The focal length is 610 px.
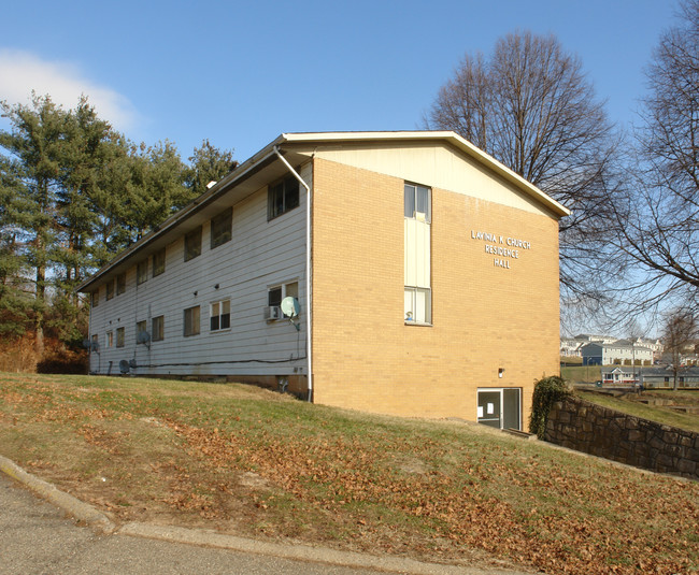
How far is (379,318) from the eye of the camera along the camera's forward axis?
15.3m

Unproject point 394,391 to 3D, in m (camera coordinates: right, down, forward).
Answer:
(1.13, 2.65, 15.41)

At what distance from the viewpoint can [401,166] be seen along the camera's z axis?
1652 centimetres

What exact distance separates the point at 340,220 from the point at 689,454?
991cm

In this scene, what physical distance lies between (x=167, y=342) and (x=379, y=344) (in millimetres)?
11162

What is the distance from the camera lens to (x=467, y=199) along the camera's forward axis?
18109mm

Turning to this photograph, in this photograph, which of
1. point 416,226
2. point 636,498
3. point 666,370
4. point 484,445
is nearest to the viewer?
point 636,498

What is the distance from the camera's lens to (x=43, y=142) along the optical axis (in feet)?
118

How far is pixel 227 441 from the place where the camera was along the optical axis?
904cm

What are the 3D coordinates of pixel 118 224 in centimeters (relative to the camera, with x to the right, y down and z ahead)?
(-1520, -418, 4000)

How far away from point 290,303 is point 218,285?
18.7ft

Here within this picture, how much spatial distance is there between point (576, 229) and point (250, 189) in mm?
17387

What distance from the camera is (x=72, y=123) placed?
122 ft

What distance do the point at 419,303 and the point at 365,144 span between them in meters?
4.46

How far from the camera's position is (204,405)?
1165cm

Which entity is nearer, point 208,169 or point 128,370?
point 128,370

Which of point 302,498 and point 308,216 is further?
point 308,216

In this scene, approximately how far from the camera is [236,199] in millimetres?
18250

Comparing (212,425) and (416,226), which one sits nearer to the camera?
(212,425)

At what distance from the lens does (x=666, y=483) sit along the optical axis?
10234 mm

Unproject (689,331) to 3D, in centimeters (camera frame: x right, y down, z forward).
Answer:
(1304, 169, 2325)

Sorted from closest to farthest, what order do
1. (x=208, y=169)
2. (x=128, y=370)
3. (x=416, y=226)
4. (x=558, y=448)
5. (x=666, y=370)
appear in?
(x=558, y=448) < (x=416, y=226) < (x=128, y=370) < (x=208, y=169) < (x=666, y=370)

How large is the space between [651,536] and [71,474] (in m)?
6.54
